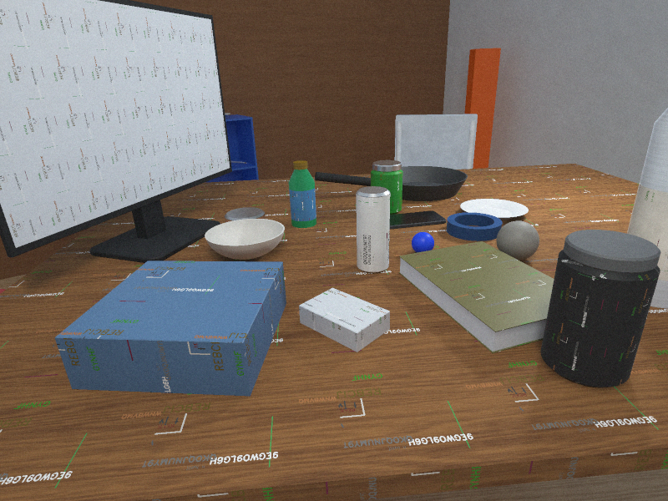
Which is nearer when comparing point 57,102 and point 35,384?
point 35,384

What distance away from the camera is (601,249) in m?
0.396

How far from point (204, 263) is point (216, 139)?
0.522m

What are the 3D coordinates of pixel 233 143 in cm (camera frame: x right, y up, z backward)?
(-64.2, 68.5, -270.9)

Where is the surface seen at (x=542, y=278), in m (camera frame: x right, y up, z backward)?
(0.291, -0.039, -0.593)

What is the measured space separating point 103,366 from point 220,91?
757 mm

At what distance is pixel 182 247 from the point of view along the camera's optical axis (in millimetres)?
815

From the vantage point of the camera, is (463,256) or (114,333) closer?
(114,333)

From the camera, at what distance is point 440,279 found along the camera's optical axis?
60.1 cm

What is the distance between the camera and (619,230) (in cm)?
83.8

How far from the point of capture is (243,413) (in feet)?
1.360

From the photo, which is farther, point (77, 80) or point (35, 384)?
point (77, 80)

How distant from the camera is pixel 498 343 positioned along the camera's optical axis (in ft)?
1.606

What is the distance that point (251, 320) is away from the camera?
447mm

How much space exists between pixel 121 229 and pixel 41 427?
1.997ft

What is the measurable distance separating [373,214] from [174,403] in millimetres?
377

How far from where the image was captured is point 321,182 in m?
1.288
